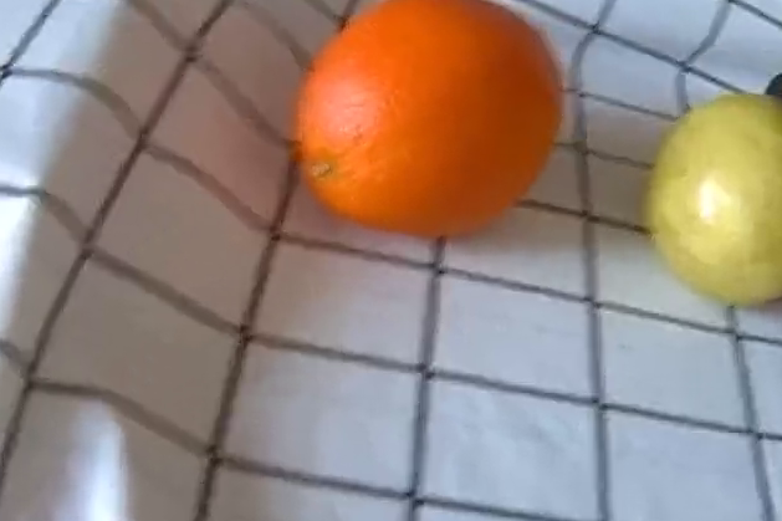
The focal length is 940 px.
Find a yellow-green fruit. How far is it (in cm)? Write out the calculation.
Pixel: (737, 205)
Edge pixels: (740, 95), (740, 304)
Size in the image = 304 - 95 = 209 px
Physical size ≈ 6.3 cm
Depth = focal length * physical size / size in the image = 940 * 6.3 / 209 = 28.3 cm
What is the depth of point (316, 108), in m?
0.232
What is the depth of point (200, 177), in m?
0.242
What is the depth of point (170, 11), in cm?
24.8
